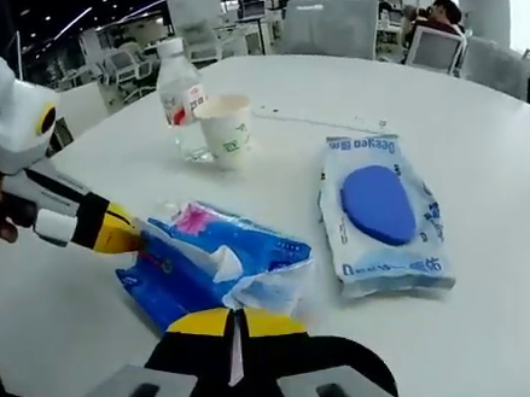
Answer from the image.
Between the paper cup and the blue tissue pack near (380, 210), which has the larger pixel column number, counting from the image's left edge: the paper cup or the blue tissue pack?
The blue tissue pack.
If the blue tissue pack tows the paper cup behind it, which way is the pair heading in the image, left or right?
Right.
Using the usual image convention with the origin at the top-left corner, which has a greater row index: the paper cup or the blue tissue pack?
The blue tissue pack.
Reading the image line by line, starting at the top like a page of text, which of the blue tissue pack or the paper cup comes earlier?
The paper cup.
